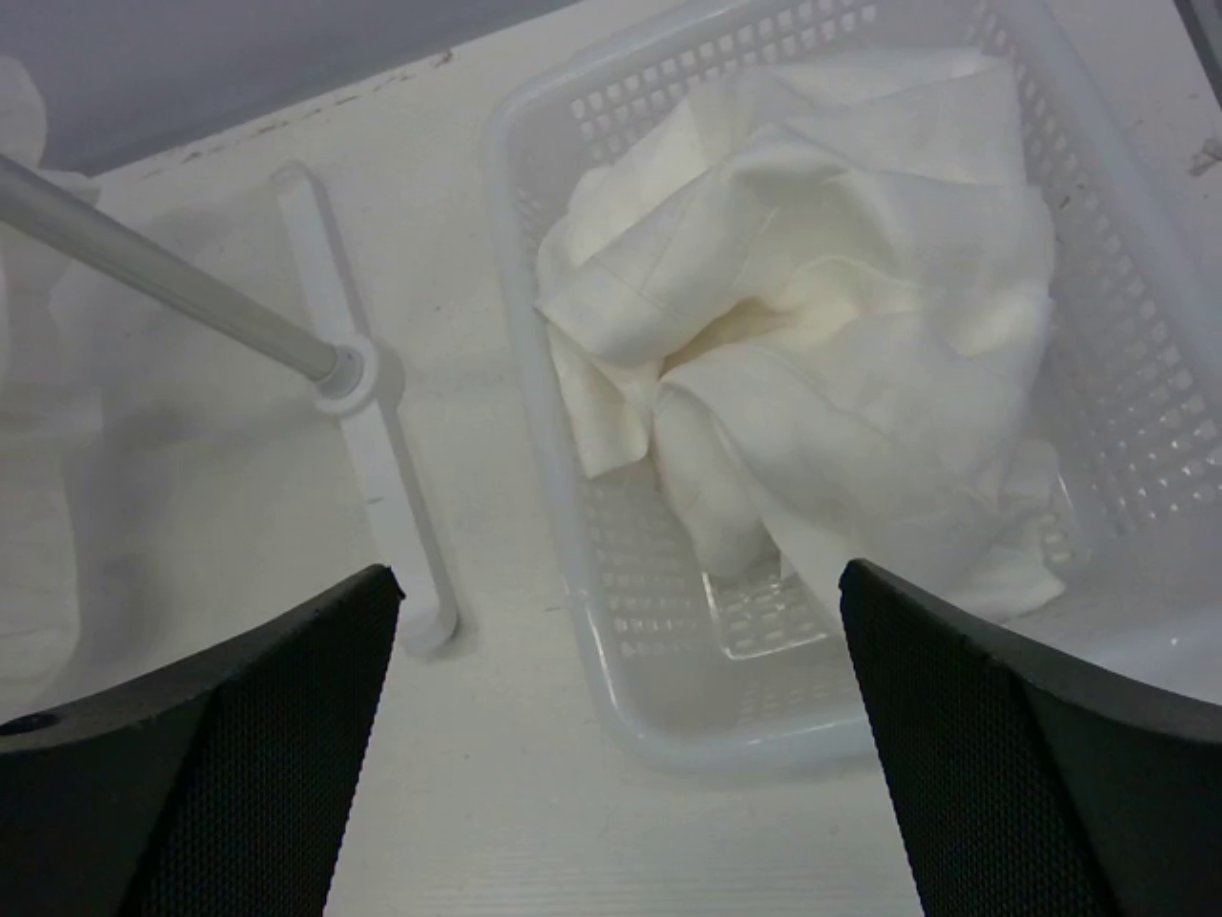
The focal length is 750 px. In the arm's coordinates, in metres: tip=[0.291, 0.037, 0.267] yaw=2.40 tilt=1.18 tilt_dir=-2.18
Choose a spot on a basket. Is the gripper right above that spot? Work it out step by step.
Basket: at (715, 677)
Going straight down, the gripper lands at: (771, 641)
Error right in the picture ≈ -0.023 m
Error up in the picture ≈ -0.017 m
Picture right, in the arm's axes = (cos(yaw), sin(yaw)) = (cos(2.40), sin(2.40)) = (-0.737, 0.675)
Picture up, in the arm's axes = (-sin(yaw), cos(yaw)) = (-0.675, -0.737)
Move = error right × picture right + error up × picture up = -0.023 × (-0.737, 0.675) + (-0.017) × (-0.675, -0.737) = (0.028, -0.003) m
Goal = tip + move = (0.291, 0.037) + (0.028, -0.003) = (0.319, 0.034) m
Distance to move = √(0.028² + (-0.003)²) = 0.028 m
Lined up (within 0.02 m)? 0.028 ≥ 0.02, so no
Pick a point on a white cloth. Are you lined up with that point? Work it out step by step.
White cloth: at (795, 295)
Going straight down, the gripper lands at: (771, 641)
Error right in the picture ≈ 0.028 m
Error up in the picture ≈ 0.145 m
Picture right, in the arm's axes = (cos(yaw), sin(yaw)) = (cos(2.40), sin(2.40)) = (-0.737, 0.675)
Picture up, in the arm's axes = (-sin(yaw), cos(yaw)) = (-0.675, -0.737)
Move = error right × picture right + error up × picture up = 0.028 × (-0.737, 0.675) + 0.145 × (-0.675, -0.737) = (-0.119, -0.088) m
Goal = tip + move = (0.291, 0.037) + (-0.119, -0.088) = (0.172, -0.051) m
Distance to move = √((-0.119)² + (-0.088)²) = 0.148 m
Lined up (within 0.02 m)? 0.148 ≥ 0.02, so no
